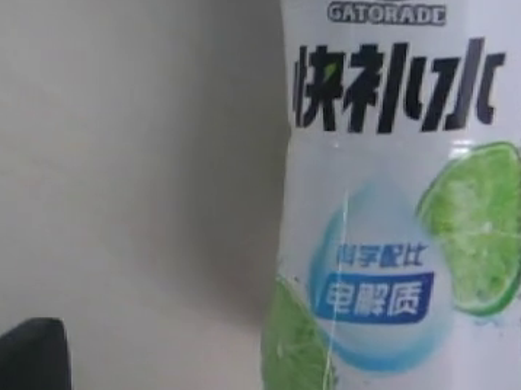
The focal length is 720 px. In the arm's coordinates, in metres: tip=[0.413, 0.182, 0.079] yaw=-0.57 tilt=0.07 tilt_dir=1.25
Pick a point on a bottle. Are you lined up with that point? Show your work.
Bottle: at (415, 186)
Where the gripper would land: (316, 270)
Error right in the image ≈ 0.020 m
Error up in the image ≈ 0.021 m
Image right, in the arm's axes = (cos(yaw), sin(yaw)) = (cos(-0.57), sin(-0.57)) = (0.842, -0.540)
Image up, in the arm's axes = (-sin(yaw), cos(yaw)) = (0.540, 0.842)
Move = error right × image right + error up × image up = 0.020 × (0.842, -0.540) + 0.021 × (0.540, 0.842) = (0.028, 0.007) m
Goal = tip + move = (0.413, 0.182) + (0.028, 0.007) = (0.441, 0.189) m
Length of the move = √(0.028² + 0.007²) = 0.029 m
Lined up (within 0.02 m)? 0.029 ≥ 0.02, so no
